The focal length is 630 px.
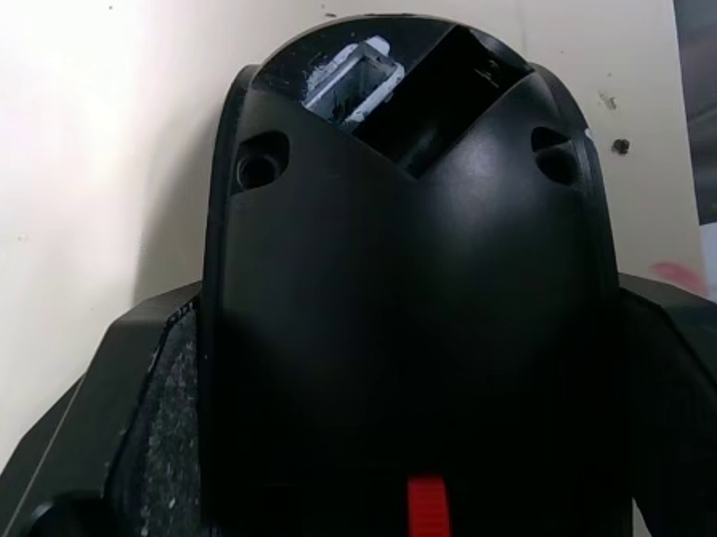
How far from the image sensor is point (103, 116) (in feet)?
0.351

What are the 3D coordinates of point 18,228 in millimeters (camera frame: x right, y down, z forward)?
(-55, -6, 100)

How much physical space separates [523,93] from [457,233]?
0.025 meters

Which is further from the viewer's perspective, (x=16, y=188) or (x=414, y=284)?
(x=16, y=188)

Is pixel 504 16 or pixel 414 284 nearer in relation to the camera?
pixel 414 284

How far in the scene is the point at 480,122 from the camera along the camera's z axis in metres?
0.086

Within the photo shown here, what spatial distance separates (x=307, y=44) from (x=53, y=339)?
5.9cm

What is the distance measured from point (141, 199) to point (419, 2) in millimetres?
65

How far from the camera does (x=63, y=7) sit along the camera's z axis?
0.112 m

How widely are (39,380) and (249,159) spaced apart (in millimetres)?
47

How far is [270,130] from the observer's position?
0.280ft

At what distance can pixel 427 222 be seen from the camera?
82mm

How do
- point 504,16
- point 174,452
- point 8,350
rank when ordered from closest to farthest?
1. point 174,452
2. point 8,350
3. point 504,16

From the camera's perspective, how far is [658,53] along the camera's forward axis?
0.123 metres

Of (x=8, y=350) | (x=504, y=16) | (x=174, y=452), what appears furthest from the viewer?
(x=504, y=16)

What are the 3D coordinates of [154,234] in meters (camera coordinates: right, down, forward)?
(-0.033, -0.006, 0.102)

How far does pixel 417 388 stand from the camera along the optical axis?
0.078m

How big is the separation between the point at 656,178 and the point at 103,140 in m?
0.099

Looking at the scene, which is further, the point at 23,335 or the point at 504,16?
the point at 504,16

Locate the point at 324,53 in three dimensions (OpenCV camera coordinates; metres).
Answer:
(-0.005, -0.032, 0.093)

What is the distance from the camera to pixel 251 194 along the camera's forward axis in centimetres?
8.3

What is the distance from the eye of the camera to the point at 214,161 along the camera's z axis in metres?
0.087
